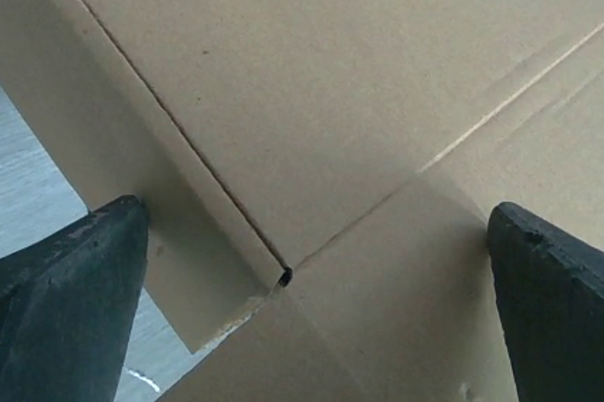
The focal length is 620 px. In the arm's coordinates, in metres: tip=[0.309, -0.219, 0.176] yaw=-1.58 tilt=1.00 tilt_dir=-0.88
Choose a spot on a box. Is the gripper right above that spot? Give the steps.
Box: pixel (333, 36)
Spot straight below the gripper: (316, 202)
Offset right in the image ≈ 0.018 m
Offset up in the image ≈ 0.037 m
Image right, in the arm's axes = (cos(yaw), sin(yaw)) = (cos(-1.58), sin(-1.58)) = (-0.009, -1.000)
Image up, in the arm's axes = (-sin(yaw), cos(yaw)) = (1.000, -0.009)
Move = offset right × image right + offset up × image up = 0.018 × (-0.009, -1.000) + 0.037 × (1.000, -0.009) = (0.037, -0.018) m
New position = tip + move = (0.309, -0.219) + (0.037, -0.018) = (0.346, -0.237) m
Distance to move = √(0.037² + (-0.018)²) = 0.041 m
Lined up (within 0.02 m)? 0.041 ≥ 0.02, so no
